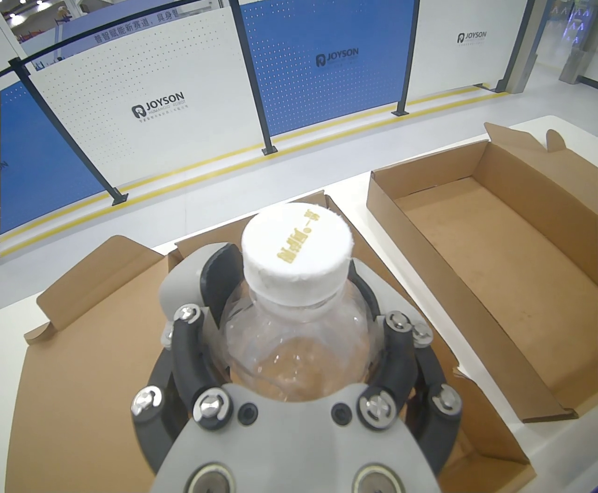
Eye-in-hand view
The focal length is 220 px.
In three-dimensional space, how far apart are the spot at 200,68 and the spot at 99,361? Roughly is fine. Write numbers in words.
seven feet

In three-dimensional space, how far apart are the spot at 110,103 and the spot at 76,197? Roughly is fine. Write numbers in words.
three feet

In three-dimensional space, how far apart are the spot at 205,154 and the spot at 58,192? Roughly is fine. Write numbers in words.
four feet

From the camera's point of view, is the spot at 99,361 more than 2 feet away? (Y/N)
N

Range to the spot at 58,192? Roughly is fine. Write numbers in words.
six feet

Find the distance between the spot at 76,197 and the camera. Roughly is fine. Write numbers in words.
six feet

